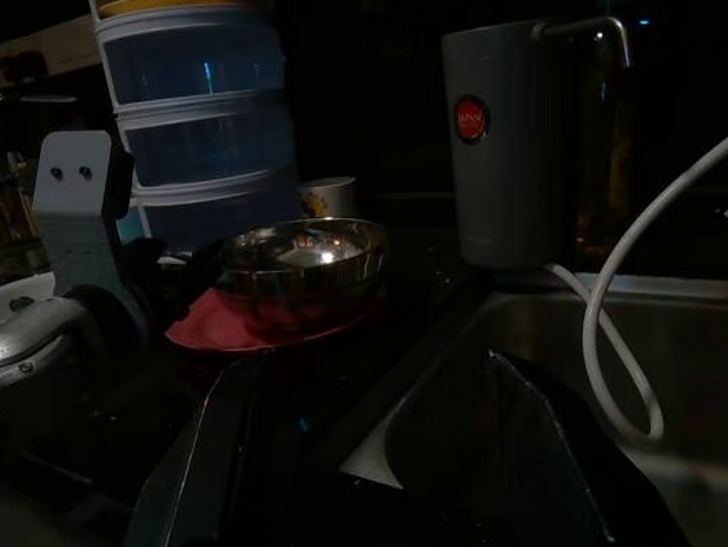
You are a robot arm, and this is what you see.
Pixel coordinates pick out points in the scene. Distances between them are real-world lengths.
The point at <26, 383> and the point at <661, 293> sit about 55.2 cm from each other.
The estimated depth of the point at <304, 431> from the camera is 36.2 cm.
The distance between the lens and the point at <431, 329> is 51.2 cm.
